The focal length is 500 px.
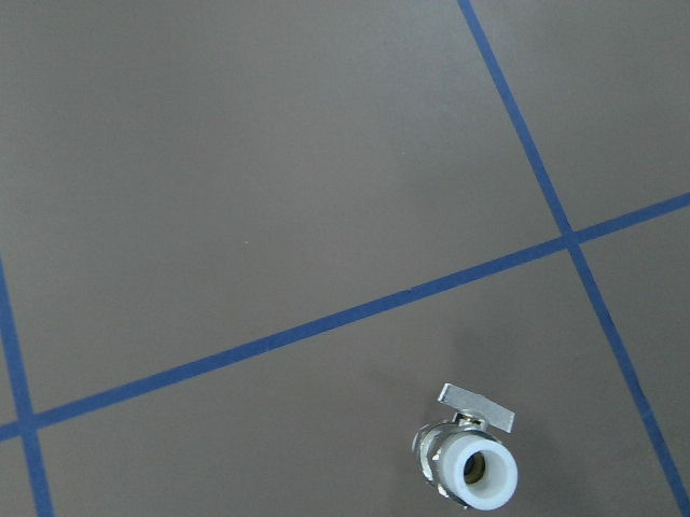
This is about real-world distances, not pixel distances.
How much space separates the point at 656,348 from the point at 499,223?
149 mm

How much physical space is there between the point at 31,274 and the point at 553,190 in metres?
0.386

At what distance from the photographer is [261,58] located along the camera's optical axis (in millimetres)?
391

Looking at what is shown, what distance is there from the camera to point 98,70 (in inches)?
14.82

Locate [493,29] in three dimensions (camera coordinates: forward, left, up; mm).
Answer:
(415, -123, 192)

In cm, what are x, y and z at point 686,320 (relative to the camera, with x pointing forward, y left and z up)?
(38.0, -26.0, -4.6)

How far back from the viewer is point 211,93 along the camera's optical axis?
0.381m

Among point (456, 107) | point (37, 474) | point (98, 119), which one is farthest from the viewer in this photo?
point (456, 107)

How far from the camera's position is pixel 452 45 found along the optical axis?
16.09 inches

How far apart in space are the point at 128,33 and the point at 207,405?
287 millimetres

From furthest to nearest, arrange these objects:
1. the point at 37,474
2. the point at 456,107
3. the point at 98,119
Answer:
the point at 456,107, the point at 98,119, the point at 37,474

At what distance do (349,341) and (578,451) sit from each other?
7.05 inches

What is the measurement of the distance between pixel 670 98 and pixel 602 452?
29.4cm

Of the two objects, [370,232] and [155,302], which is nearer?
[155,302]

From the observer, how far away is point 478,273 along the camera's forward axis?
0.371 metres

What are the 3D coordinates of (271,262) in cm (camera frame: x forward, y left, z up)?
(36.0, 5.3, -0.1)

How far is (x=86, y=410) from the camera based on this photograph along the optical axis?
1.079 feet

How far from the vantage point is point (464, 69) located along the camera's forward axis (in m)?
0.405

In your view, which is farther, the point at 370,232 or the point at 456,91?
the point at 456,91

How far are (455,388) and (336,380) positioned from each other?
8.5 cm

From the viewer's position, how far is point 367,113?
15.33 inches

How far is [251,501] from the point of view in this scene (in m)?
0.327

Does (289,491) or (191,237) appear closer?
(289,491)
